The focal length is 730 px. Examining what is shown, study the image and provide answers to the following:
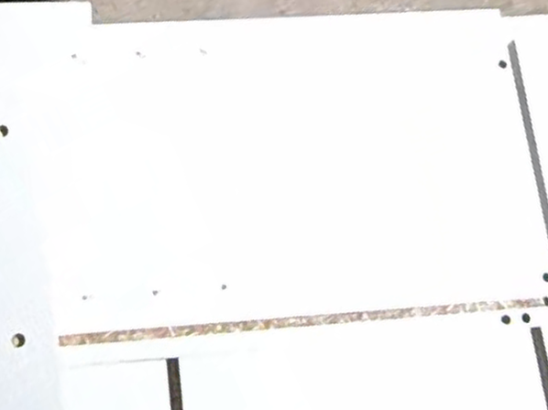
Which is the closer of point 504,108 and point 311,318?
point 311,318

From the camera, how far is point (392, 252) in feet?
2.396

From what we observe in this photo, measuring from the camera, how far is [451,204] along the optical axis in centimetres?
74.7

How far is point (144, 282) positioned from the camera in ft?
2.193

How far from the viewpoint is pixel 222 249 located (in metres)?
0.690

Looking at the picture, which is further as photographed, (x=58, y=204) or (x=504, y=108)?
(x=504, y=108)

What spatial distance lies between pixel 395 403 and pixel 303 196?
0.212m

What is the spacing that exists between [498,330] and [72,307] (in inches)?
15.72

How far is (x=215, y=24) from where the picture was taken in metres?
0.738

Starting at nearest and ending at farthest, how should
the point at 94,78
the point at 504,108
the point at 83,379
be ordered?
the point at 83,379 < the point at 94,78 < the point at 504,108

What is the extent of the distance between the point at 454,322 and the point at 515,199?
13.9 centimetres

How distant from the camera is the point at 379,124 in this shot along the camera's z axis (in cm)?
76.5

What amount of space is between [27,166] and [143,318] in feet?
0.600

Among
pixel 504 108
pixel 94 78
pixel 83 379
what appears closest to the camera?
pixel 83 379

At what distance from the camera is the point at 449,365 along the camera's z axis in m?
0.720

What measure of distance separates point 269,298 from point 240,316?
1.26 inches

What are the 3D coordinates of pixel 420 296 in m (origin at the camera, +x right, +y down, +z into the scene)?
(0.137, 0.086, 0.719)

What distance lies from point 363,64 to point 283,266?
0.236 m

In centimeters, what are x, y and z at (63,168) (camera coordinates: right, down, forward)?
(-20.2, -3.4, 68.0)

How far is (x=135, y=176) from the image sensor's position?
2.276 ft

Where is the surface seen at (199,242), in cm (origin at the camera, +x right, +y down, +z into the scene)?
(-7.1, 3.5, 68.7)

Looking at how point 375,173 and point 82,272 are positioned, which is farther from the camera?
point 375,173

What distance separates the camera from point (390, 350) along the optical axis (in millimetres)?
710
